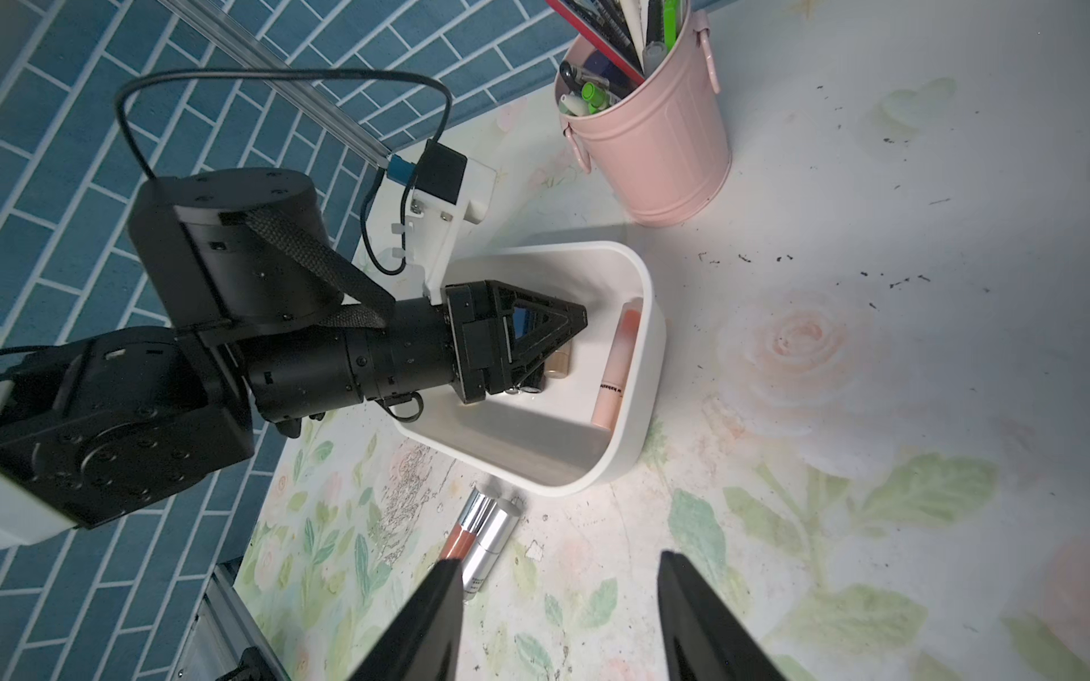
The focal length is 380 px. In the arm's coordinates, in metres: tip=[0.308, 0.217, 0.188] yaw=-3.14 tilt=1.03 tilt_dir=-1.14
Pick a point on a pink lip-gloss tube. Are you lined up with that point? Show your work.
Pink lip-gloss tube: pixel (611, 393)
Spot straight below the gripper: (723, 555)
Error right in the image ≈ -0.058 m
Error up in the image ≈ 0.099 m
Image right, in the arm's axes = (cos(yaw), sin(yaw)) = (cos(-3.14), sin(-3.14)) = (-1.000, -0.002)
Image up, in the arm's axes = (-sin(yaw), cos(yaw)) = (0.002, -1.000)
Move = error right × image right + error up × image up = -0.058 × (-1.000, -0.002) + 0.099 × (0.002, -1.000) = (0.058, -0.099) m
Goal = tip + move = (0.308, 0.217) + (0.058, -0.099) = (0.366, 0.118) m
Length of the move = √(0.058² + (-0.099)²) = 0.115 m
Lined up (within 0.02 m)? 0.115 ≥ 0.02, so no
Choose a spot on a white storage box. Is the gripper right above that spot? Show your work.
White storage box: pixel (528, 438)
Spot straight below the gripper: (723, 555)
Error right in the image ≈ -0.149 m
Error up in the image ≈ 0.082 m
Image right, in the arm's axes = (cos(yaw), sin(yaw)) = (cos(-3.14), sin(-3.14)) = (-1.000, -0.002)
Image up, in the arm's axes = (-sin(yaw), cos(yaw)) = (0.002, -1.000)
Move = error right × image right + error up × image up = -0.149 × (-1.000, -0.002) + 0.082 × (0.002, -1.000) = (0.149, -0.082) m
Goal = tip + move = (0.308, 0.217) + (0.149, -0.082) = (0.457, 0.135) m
Length of the move = √(0.149² + (-0.082)²) = 0.170 m
Lined up (within 0.02 m)? 0.170 ≥ 0.02, so no
